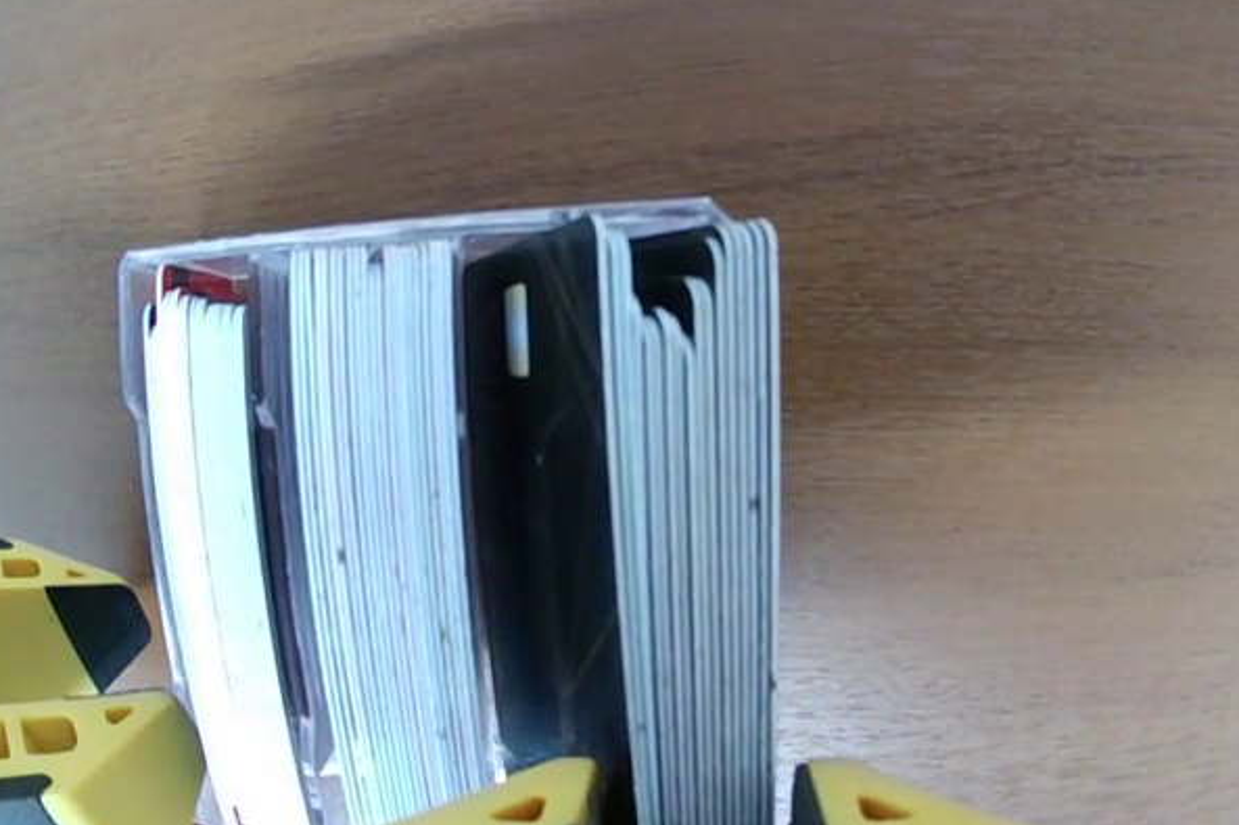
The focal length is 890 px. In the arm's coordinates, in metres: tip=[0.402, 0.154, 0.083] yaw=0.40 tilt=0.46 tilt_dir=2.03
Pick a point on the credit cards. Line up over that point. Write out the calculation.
Credit cards: pixel (694, 539)
Going straight down, the gripper lands at: (751, 769)
Gap right in the image ~ -0.005 m
Gap up in the image ~ 0.028 m
Image right, in the arm's axes = (cos(yaw), sin(yaw)) = (cos(0.40), sin(0.40)) = (0.921, 0.389)
Image up, in the arm's axes = (-sin(yaw), cos(yaw)) = (-0.389, 0.921)
Move = gap right * image right + gap up * image up = -0.005 * (0.921, 0.389) + 0.028 * (-0.389, 0.921) = (-0.015, 0.024) m
Target = tip + move = (0.402, 0.154) + (-0.015, 0.024) = (0.387, 0.178) m
Distance to move = sqrt((-0.015)**2 + 0.024**2) = 0.028 m
Lined up before moving (within 0.02 m)? 0.028 >= 0.02, so no
